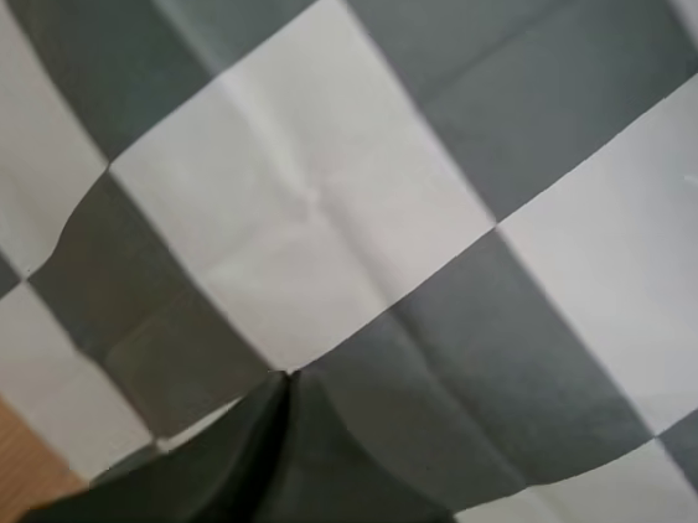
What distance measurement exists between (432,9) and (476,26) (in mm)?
26

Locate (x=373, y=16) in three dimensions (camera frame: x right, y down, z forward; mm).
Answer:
(13, -129, 250)

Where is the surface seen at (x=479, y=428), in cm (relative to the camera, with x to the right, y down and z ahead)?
(8.0, 10.3, 29.6)

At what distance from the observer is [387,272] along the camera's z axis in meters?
0.28

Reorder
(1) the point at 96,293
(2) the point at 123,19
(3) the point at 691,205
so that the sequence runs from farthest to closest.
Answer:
(1) the point at 96,293, (3) the point at 691,205, (2) the point at 123,19

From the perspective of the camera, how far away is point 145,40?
0.25 m

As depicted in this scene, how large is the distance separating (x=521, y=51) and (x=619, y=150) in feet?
0.26

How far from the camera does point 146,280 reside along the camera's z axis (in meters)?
0.30

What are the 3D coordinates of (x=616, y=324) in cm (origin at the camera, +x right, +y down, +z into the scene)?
(15.6, 3.7, 27.8)

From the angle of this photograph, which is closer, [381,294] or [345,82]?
[345,82]

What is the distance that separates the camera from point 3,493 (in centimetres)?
34.6

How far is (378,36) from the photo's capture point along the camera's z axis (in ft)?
0.83

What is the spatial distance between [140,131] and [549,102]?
0.23 metres

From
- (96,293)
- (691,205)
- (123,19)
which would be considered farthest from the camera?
(96,293)

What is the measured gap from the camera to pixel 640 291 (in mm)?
277

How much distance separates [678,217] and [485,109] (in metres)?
0.13

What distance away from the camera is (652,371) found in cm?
28.1

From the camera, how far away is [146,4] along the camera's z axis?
24.6 centimetres

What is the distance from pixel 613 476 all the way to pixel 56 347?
402 millimetres

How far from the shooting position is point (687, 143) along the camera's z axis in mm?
269

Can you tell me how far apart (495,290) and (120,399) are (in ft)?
0.95

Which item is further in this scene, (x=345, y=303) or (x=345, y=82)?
(x=345, y=303)

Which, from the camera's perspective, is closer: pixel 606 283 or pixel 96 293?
pixel 606 283
